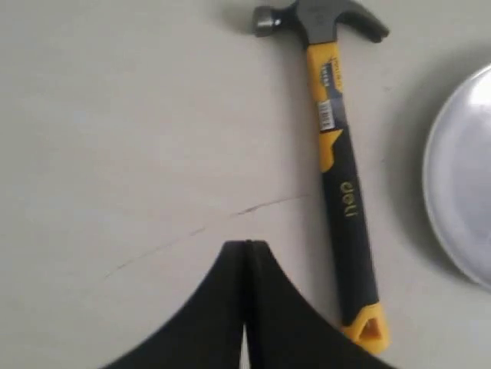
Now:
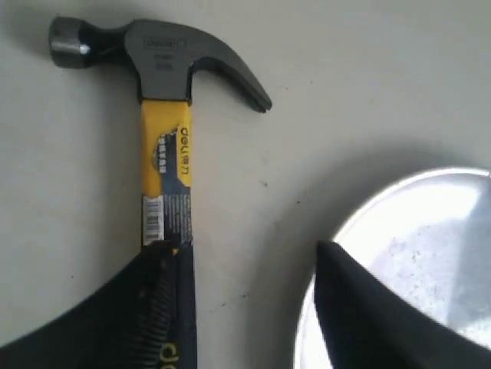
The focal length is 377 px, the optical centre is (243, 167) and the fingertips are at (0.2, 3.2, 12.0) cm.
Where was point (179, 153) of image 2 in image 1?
[334, 73]
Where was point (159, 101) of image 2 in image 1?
[318, 44]
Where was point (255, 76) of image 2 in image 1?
[375, 16]
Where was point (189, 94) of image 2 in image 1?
[335, 37]
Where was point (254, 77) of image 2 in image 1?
[374, 17]
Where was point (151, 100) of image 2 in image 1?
[314, 44]
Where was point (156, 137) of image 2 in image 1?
[320, 66]
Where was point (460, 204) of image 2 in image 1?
out of view
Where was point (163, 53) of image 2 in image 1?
[319, 14]
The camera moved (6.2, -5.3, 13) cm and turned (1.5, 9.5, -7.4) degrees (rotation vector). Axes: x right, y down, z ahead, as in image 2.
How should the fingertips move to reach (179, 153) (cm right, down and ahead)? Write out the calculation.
Same point in image 1: (334, 73)
Lens distortion: small
Corrected for the turn = (334, 73) rotated by (-1.5, -9.5, 7.4) degrees = (280, 94)
Shift in x = 280 − 179 = 101 px
Pixels from centre = 280 − 243 = 37 px
Depth = (focal length × move right − pixels from centre × move ahead) ÷ shift = (377 × 6.2 − 37 × 13) ÷ 101 = (2337.4 − 481) ÷ 101 = 1856.4 ÷ 101 = 18.4 cm
Right of the camera = (x − centre x) × depth ÷ focal length = (179 − 243) × 18.4 ÷ 377 = -3.1 cm
Down from the camera = (y − centre y) × depth ÷ focal length = (153 − 167) × 18.4 ÷ 377 = -0.7 cm
Offset = (right, down, depth) − fingertips = (-3.1, -0.7, 18.4) − (0.2, 3.2, 12.0) = (-3.3, -3.9, 6.4) cm
Would the fingertips close on that exact spot? no
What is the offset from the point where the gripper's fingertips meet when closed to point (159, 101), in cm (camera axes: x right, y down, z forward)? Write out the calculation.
Same point in image 1: (318, 44)
Lens distortion: small
Corrected for the turn = (318, 44) rotated by (-1.5, -9.5, 7.4) degrees = (268, 64)
Shift in x = 268 − 159 = 109 px
Pixels from centre = 268 − 243 = 25 px
Depth = (focal length × move right − pixels from centre × move ahead) ÷ shift = (377 × 6.2 − 25 × 13) ÷ 109 = (2337.4 − 325) ÷ 109 = 2012.4 ÷ 109 = 18.5 cm
Right of the camera = (x − centre x) × depth ÷ focal length = (159 − 243) × 18.5 ÷ 377 = -4.1 cm
Down from the camera = (y − centre y) × depth ÷ focal length = (101 − 167) × 18.5 ÷ 377 = -3.2 cm
Offset = (right, down, depth) − fingertips = (-4.1, -3.2, 18.5) − (0.2, 3.2, 12.0) = (-4.3, -6.4, 6.5) cm
Would the fingertips close on that exact spot? no
